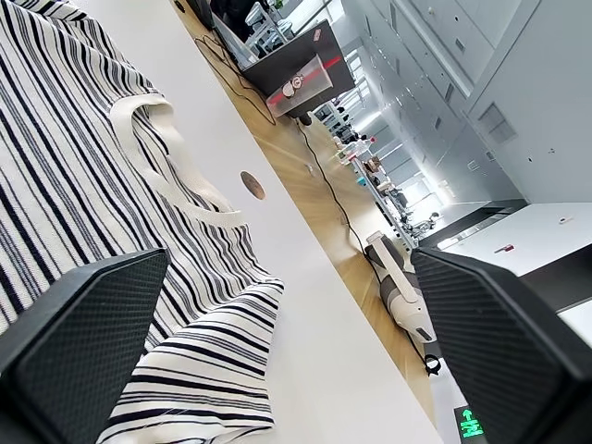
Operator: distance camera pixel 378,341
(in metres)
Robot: 0.434 m
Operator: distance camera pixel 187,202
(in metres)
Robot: 0.241 m
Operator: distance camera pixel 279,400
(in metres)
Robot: 0.209 m
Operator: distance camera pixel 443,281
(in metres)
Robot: 0.080 m
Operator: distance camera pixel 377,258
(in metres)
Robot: 0.696 m
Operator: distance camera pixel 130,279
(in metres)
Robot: 0.076 m
